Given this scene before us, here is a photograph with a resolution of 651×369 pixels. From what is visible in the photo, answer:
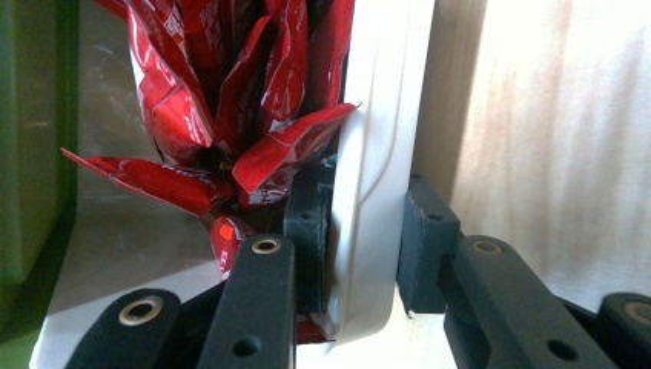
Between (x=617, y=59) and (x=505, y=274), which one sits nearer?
(x=505, y=274)

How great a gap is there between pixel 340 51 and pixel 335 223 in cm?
4.3

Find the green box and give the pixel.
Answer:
(31, 139)

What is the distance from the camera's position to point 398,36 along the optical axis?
0.258 feet

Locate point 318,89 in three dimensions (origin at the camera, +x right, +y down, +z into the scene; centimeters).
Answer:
(-0.2, -2.6, 9.1)

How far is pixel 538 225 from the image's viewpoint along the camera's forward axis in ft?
0.32

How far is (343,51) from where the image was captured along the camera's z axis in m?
0.08

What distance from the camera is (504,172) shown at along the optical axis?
10.7cm

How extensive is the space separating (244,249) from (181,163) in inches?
1.44

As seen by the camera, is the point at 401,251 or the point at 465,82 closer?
the point at 401,251

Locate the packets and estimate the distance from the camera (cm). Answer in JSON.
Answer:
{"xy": [231, 116], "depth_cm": 8.9}

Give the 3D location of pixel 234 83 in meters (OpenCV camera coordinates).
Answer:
(-0.024, -0.026, 0.087)

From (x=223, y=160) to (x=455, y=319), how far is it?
0.07 m

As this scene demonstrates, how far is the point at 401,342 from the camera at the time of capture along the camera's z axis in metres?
0.14

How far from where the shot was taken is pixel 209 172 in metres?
0.09

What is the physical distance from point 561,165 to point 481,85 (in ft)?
0.12

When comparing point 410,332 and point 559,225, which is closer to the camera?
point 559,225

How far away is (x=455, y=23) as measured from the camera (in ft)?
0.40

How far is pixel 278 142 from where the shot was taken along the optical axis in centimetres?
8.2
